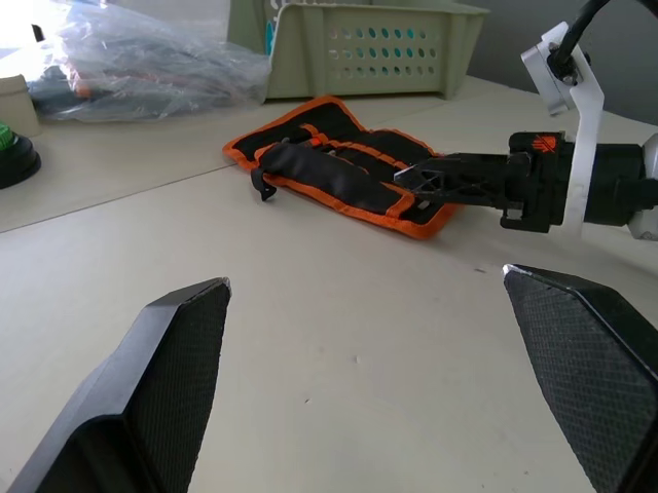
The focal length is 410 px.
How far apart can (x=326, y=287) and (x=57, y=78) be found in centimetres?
35.0

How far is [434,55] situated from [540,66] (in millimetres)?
350

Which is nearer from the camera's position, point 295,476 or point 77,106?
point 295,476

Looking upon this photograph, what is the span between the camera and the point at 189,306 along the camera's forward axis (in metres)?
0.075

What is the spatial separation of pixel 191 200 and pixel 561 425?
0.937 ft

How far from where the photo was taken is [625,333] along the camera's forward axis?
0.064m

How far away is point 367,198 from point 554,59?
0.145 m

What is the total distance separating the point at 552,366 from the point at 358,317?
0.148 meters

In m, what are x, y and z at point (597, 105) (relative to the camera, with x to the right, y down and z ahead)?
(0.143, -0.074, 0.214)

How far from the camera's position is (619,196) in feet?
0.711

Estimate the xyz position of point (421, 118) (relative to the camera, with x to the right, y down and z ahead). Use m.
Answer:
(0.116, -0.158, 0.512)

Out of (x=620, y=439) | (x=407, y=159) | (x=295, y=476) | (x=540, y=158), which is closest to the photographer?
(x=620, y=439)

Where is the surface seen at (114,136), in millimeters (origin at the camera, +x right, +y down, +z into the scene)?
(-213, -107, 400)

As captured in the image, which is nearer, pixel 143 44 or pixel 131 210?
pixel 131 210

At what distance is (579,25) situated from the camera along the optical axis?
0.643ft

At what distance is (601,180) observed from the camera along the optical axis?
0.219 meters

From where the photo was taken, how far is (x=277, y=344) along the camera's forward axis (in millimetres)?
205

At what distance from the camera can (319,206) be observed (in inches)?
12.48

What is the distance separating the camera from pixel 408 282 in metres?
0.251

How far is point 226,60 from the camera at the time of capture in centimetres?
45.3

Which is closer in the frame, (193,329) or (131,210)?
(193,329)

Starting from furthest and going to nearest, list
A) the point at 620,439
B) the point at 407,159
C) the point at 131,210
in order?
1. the point at 407,159
2. the point at 131,210
3. the point at 620,439

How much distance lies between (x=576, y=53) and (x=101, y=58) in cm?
41.8
